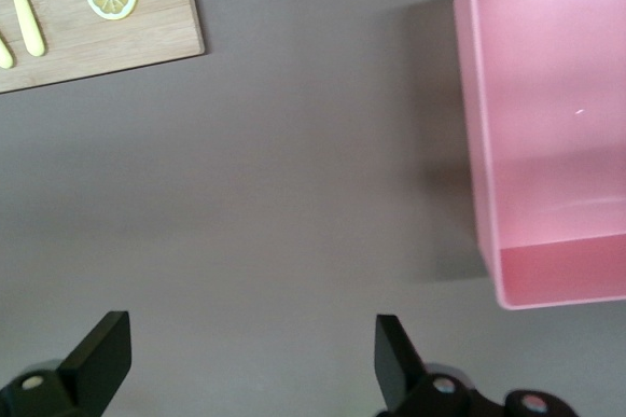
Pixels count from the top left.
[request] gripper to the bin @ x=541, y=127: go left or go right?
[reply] right
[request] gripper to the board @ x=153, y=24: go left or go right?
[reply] left
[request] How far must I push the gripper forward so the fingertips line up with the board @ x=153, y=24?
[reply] 321 mm
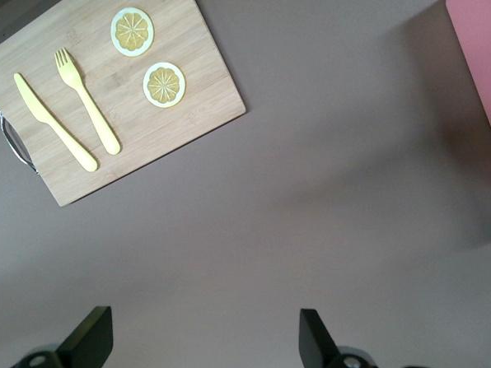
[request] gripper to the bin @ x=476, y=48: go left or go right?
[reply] right
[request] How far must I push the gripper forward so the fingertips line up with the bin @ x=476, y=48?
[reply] 226 mm
